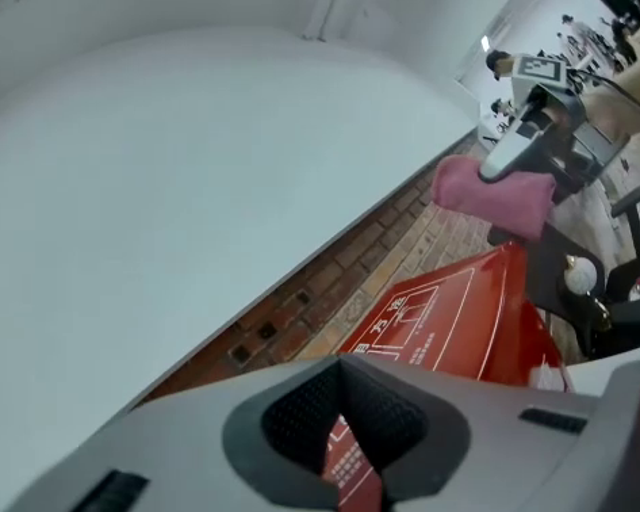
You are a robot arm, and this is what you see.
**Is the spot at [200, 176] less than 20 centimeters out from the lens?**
no

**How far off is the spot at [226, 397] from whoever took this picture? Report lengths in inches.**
approx. 2.6 inches

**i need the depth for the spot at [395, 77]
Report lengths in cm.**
approx. 123.2 centimeters

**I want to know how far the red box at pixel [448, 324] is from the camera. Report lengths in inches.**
approx. 5.5 inches

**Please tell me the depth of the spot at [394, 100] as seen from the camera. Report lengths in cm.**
approx. 96.1 centimeters

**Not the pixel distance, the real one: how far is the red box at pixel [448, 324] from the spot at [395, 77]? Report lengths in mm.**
approx. 1872 millimeters

